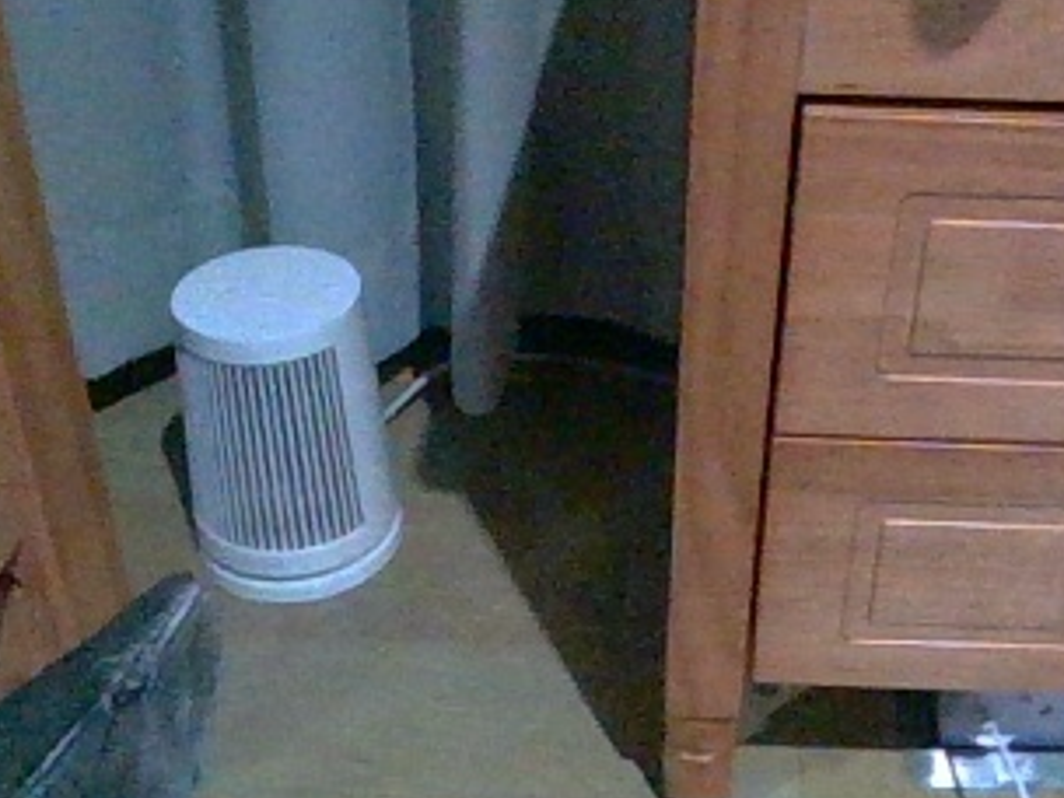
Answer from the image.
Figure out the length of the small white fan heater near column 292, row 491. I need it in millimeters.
216 mm.
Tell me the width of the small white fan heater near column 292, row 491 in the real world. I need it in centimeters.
11.3 cm.
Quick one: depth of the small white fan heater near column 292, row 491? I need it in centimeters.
82.7 cm.
